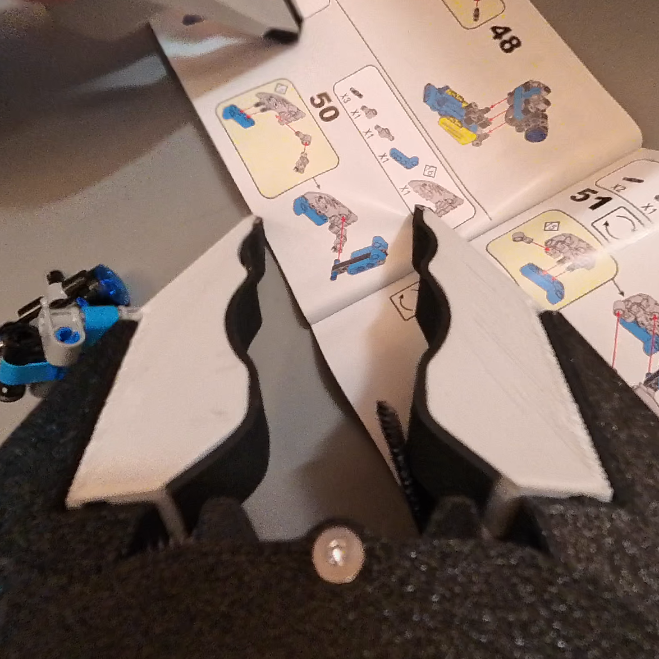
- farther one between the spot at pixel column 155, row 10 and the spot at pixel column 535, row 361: the spot at pixel column 155, row 10
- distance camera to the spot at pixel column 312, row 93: 15.5 cm
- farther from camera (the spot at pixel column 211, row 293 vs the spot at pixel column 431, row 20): the spot at pixel column 431, row 20
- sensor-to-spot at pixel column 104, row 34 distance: 14.2 cm
